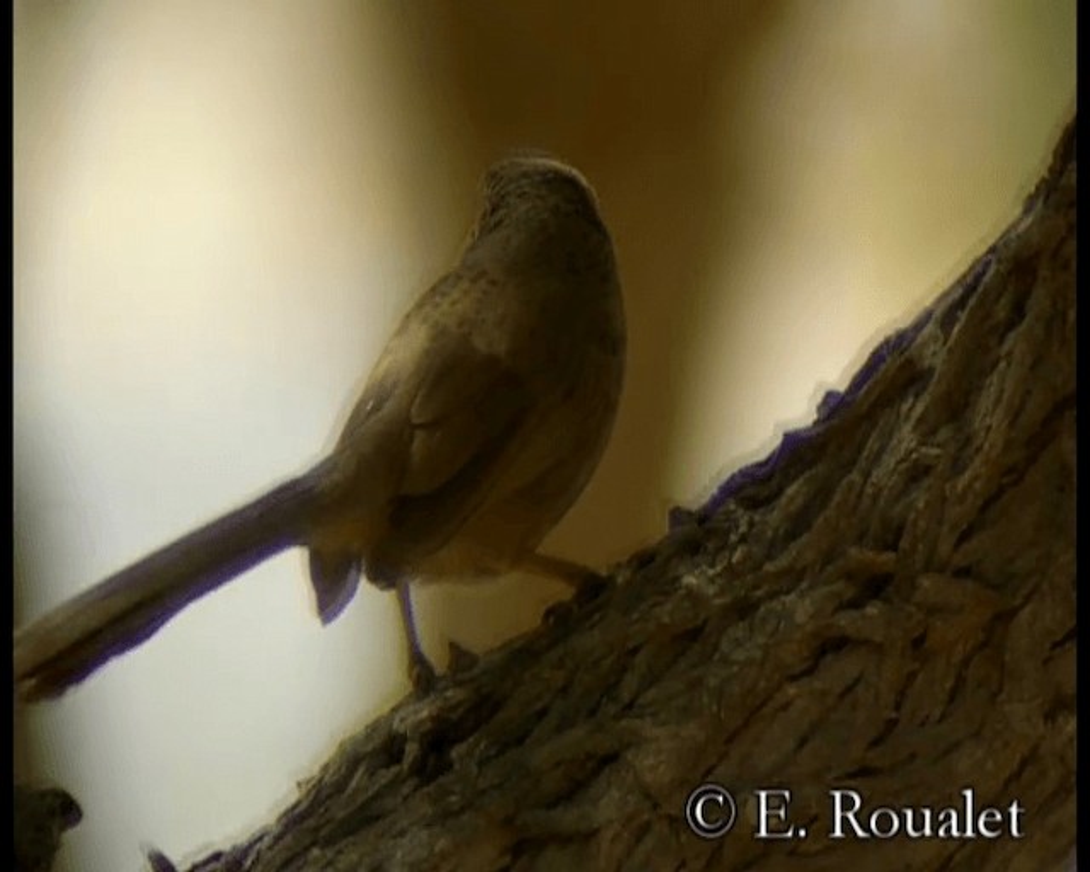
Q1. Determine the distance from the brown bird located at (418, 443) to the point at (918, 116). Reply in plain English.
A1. Just about 17.4 centimetres.

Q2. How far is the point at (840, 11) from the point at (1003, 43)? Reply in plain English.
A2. Around 4.8 centimetres.

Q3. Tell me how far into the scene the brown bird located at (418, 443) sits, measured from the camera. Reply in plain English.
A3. About 62.4 centimetres from the camera.

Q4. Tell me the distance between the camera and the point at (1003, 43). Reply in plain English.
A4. The depth is 62.9 centimetres.

